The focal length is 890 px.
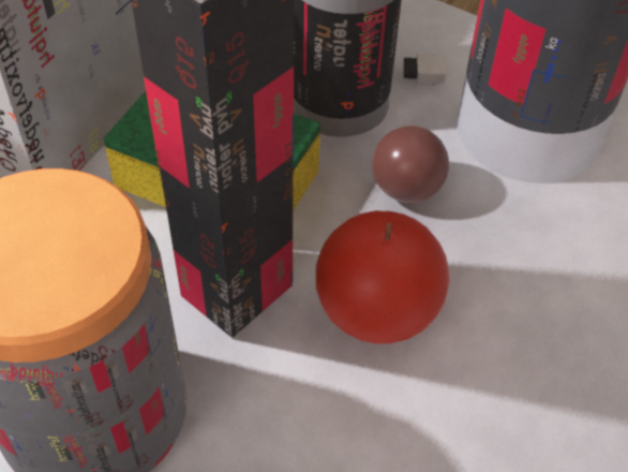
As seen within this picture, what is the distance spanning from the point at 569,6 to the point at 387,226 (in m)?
0.138

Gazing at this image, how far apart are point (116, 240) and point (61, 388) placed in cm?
5.5

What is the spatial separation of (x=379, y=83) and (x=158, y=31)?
21.9 cm

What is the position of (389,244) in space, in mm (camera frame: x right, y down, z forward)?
(35, 4, 407)

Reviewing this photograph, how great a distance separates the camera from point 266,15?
316 millimetres

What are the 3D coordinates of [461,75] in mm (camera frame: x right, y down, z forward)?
(95, -103, 571)

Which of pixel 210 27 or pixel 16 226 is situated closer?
pixel 210 27

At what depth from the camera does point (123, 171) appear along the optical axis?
0.486 m

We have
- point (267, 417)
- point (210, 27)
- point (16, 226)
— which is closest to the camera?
point (210, 27)

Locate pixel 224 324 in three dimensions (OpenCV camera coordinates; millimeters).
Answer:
(-44, 44, 439)

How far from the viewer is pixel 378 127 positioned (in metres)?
0.540

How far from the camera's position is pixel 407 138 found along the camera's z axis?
0.474 meters

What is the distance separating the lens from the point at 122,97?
522mm

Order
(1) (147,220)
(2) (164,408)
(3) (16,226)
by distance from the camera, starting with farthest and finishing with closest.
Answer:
(1) (147,220)
(2) (164,408)
(3) (16,226)

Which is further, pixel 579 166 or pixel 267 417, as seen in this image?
pixel 579 166

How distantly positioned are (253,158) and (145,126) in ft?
0.454

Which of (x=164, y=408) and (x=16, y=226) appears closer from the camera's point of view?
(x=16, y=226)

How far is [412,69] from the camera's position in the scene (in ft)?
1.849

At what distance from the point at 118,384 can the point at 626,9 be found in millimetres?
290

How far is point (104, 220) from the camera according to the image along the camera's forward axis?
1.068ft

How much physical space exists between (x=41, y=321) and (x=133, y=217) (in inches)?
2.05

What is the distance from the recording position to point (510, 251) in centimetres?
48.2

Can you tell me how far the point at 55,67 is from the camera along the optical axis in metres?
0.453
